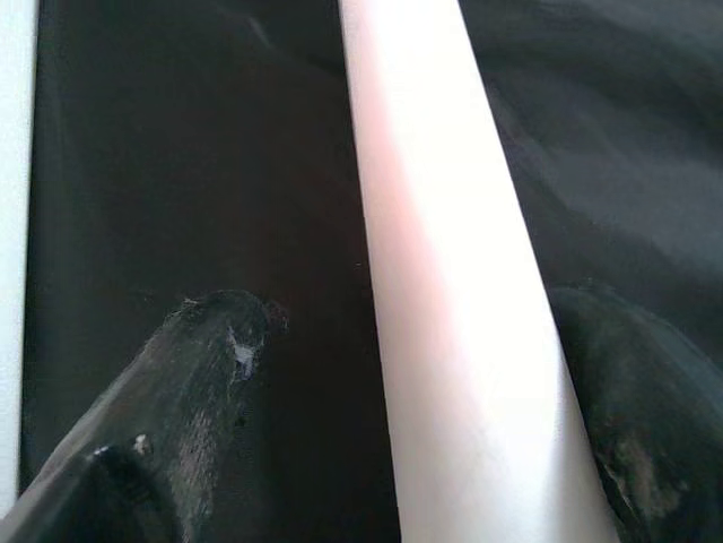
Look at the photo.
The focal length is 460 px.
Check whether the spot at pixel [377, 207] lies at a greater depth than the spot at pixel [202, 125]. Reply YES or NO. NO
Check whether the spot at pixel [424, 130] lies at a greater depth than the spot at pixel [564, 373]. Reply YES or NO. YES
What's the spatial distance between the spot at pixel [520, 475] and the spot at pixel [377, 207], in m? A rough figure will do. 0.06 m
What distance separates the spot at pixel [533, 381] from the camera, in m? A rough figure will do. 0.07 m
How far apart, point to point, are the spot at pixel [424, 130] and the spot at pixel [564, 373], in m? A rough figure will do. 0.05 m
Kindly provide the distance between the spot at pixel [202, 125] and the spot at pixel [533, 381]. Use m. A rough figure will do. 0.13 m
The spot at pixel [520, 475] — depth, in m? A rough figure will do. 0.07 m
